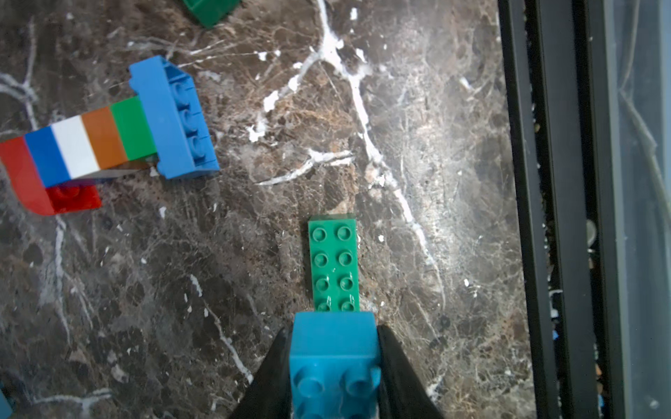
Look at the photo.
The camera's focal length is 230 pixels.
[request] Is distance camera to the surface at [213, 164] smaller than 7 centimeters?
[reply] No
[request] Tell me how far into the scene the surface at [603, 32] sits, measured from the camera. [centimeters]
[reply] 15.0 centimeters
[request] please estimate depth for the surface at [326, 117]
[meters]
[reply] 0.165 meters
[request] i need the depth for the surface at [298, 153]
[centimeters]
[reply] 16.9 centimeters
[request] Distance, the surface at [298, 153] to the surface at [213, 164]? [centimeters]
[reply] 6.1 centimeters
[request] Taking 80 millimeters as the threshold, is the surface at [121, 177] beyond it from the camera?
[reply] Yes
